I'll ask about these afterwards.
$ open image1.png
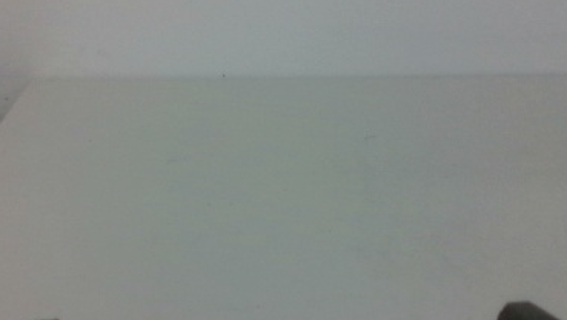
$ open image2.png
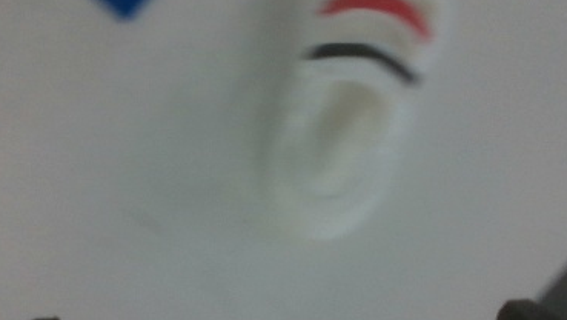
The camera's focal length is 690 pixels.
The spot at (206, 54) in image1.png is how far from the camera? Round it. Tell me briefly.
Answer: 24 inches.
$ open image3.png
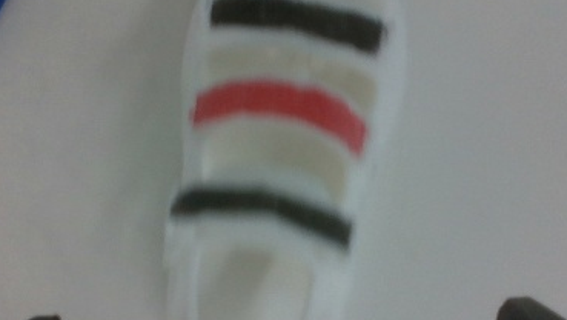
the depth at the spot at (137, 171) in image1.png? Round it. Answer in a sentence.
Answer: The spot at (137, 171) in image1.png sits about 19 inches away.
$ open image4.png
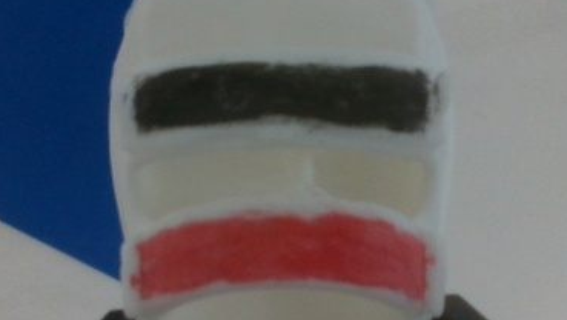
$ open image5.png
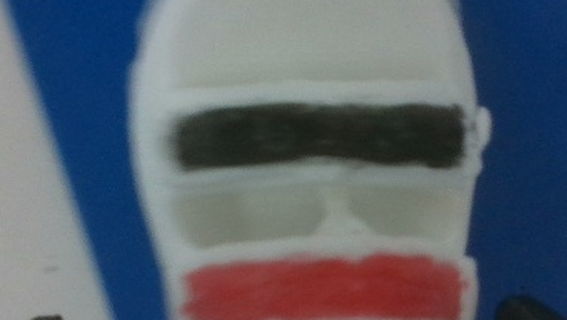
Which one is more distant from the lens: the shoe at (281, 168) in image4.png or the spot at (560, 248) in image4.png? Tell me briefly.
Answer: The spot at (560, 248) in image4.png, I'd say.
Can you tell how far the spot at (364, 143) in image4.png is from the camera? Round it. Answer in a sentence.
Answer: The depth is 4 inches.
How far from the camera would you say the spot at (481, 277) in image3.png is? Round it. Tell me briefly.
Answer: 7 inches from the camera.
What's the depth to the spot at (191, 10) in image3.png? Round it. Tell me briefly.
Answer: Estimated at 7 inches.
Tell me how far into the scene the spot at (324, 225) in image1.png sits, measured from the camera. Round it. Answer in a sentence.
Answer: It's about 16 inches away.
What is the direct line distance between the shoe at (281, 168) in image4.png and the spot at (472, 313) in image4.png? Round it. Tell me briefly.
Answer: Just about 2 inches.
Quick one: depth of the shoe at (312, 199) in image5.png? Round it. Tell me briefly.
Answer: Looks like 4 inches.
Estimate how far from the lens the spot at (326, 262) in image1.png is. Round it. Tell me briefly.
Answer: Depth: 15 inches.
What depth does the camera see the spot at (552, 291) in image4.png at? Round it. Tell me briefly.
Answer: Roughly 9 inches from the viewpoint.
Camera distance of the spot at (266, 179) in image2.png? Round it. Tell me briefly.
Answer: Looks like 11 inches.
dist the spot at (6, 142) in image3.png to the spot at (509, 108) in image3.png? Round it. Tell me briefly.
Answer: 5 inches
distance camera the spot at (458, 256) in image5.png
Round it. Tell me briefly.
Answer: Looks like 6 inches.
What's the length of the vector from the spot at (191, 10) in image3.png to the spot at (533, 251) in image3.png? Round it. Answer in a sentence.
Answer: It's about 4 inches.
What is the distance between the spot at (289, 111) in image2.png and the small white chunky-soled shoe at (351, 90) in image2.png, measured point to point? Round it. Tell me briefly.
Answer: Roughly 1 inch.
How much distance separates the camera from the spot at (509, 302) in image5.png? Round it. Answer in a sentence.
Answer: Its depth is about 5 inches.
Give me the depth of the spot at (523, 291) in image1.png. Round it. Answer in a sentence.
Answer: That's 14 inches.
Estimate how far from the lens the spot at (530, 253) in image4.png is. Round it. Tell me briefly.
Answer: 8 inches or so.
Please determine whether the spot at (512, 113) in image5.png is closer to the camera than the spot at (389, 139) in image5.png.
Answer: Nope
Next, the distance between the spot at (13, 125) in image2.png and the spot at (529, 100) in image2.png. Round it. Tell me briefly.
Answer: Roughly 8 inches.
